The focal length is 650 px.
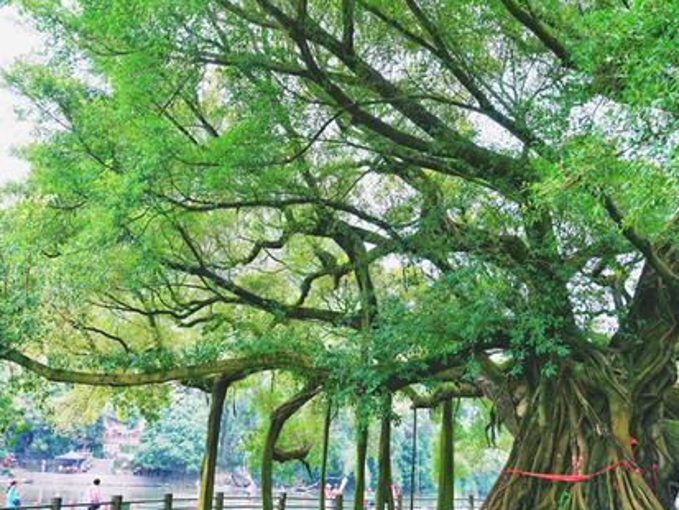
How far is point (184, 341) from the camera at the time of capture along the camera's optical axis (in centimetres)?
1476

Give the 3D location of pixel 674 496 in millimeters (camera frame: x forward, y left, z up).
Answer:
(9122, -4536, -3277)

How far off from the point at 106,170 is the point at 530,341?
17.3ft

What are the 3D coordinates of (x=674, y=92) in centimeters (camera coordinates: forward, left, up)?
(430, -210, 102)

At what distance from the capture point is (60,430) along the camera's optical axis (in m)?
16.0

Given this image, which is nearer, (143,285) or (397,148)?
(397,148)

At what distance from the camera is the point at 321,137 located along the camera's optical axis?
825cm

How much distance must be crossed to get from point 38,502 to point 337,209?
2055 centimetres

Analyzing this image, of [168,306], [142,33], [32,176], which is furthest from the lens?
[168,306]

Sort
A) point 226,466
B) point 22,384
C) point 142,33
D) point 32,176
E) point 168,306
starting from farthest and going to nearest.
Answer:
point 226,466
point 168,306
point 32,176
point 22,384
point 142,33

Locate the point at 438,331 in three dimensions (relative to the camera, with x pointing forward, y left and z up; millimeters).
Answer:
(7965, -1185, -930)

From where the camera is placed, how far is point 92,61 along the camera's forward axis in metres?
7.13

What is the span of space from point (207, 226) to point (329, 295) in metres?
3.97

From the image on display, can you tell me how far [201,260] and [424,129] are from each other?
4098 mm

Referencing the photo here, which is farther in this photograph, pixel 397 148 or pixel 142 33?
pixel 397 148

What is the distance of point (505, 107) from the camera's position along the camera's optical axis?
23.5ft

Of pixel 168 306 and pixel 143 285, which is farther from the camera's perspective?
pixel 168 306

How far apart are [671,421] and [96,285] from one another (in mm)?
7777

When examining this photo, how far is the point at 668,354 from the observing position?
858cm

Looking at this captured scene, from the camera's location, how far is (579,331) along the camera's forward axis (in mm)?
8276

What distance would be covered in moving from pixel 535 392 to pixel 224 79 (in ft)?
19.4

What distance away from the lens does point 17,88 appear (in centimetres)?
819

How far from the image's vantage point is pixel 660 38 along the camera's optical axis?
476cm
